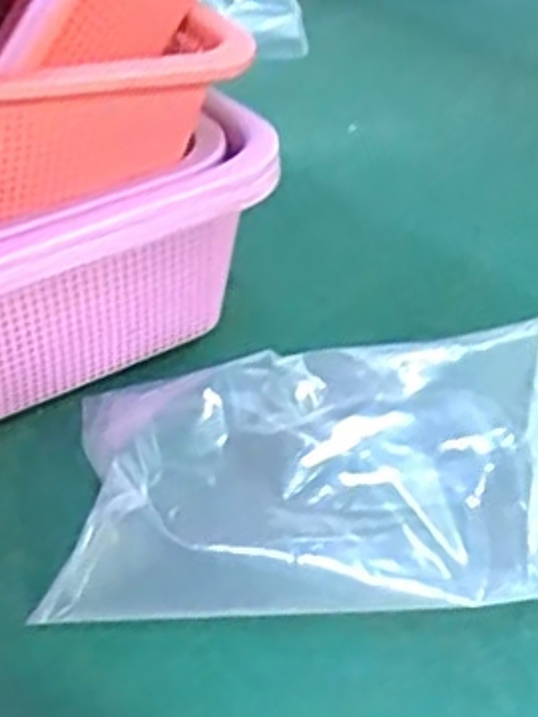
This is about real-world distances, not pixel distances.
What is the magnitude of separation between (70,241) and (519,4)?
55.1 centimetres

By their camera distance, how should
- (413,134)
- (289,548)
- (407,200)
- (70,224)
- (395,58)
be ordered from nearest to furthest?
1. (289,548)
2. (70,224)
3. (407,200)
4. (413,134)
5. (395,58)

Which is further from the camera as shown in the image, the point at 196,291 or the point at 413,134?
the point at 413,134

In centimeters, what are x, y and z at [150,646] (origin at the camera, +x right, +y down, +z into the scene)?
(-3.9, 9.3, 35.6)

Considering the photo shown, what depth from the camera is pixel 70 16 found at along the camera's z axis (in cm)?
39.7

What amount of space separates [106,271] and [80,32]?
0.275ft

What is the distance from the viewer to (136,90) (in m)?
0.40

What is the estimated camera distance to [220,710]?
1.102 ft

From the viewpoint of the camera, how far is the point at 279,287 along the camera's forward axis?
20.90 inches

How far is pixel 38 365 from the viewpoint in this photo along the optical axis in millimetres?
447

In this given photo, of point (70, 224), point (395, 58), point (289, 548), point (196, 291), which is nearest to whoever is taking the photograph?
point (289, 548)

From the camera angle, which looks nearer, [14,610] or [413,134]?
[14,610]

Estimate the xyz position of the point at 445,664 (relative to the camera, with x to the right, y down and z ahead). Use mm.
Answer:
(56, 97, 347)

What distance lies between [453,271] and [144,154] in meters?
0.18

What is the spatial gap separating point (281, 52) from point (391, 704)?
54.9cm

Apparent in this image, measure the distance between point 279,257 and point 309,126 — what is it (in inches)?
6.77

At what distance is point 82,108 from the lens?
393 mm

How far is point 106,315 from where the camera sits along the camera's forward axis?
0.45m

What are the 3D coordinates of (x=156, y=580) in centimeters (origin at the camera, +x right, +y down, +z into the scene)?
(-3.9, 7.7, 38.0)

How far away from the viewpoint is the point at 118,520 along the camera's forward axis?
403mm

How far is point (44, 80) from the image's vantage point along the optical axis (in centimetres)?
37.7
